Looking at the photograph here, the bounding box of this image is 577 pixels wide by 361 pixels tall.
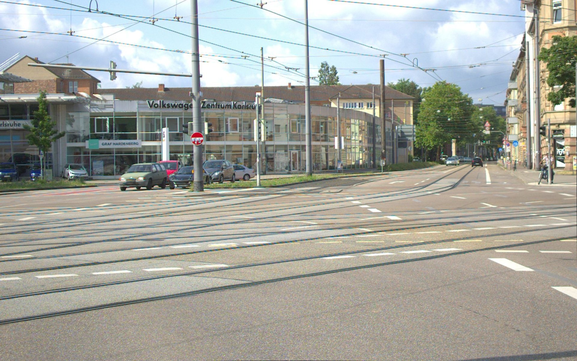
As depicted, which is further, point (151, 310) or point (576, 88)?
point (576, 88)

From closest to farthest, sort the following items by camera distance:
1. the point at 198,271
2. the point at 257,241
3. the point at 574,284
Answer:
the point at 574,284, the point at 198,271, the point at 257,241

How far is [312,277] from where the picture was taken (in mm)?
13365

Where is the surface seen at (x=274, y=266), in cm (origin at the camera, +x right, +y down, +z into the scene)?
(-18, 127, 1477)

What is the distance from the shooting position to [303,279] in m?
13.1

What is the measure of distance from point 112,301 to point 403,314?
3.17 metres

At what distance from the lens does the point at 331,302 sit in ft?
37.0

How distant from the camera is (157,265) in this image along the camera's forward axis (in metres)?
15.0

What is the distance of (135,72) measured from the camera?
48.7 metres

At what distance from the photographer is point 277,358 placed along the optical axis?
8138mm

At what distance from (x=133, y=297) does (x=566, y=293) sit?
16.5 feet

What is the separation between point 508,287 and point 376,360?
4735 millimetres

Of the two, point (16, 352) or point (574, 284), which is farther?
point (574, 284)

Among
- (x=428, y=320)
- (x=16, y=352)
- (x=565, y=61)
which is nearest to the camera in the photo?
(x=16, y=352)

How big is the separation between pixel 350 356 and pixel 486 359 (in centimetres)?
109

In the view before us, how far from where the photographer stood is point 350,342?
886 centimetres

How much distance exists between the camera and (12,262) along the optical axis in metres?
15.9

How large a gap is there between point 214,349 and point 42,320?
7.11 ft

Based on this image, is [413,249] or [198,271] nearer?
[198,271]

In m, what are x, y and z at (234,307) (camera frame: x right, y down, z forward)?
(-0.55, 1.37, 10.91)

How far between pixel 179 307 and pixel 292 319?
1.38m

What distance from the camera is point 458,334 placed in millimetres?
9444

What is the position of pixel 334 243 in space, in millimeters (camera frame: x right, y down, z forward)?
(863, 1191, 18621)
